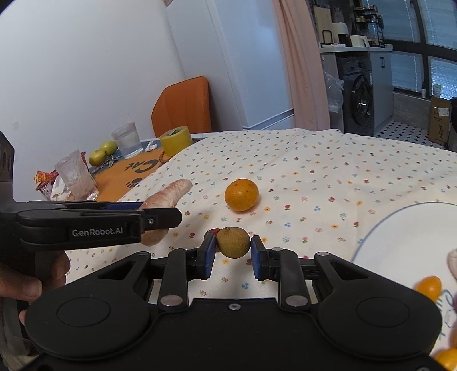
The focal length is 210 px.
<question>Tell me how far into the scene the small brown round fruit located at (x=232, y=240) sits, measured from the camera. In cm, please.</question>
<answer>13.9 cm.</answer>
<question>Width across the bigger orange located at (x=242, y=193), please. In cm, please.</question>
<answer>4.4 cm.</answer>
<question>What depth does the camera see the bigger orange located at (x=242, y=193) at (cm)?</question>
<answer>26.2 cm.</answer>
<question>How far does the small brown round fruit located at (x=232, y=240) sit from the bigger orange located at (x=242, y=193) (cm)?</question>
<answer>12.7 cm.</answer>
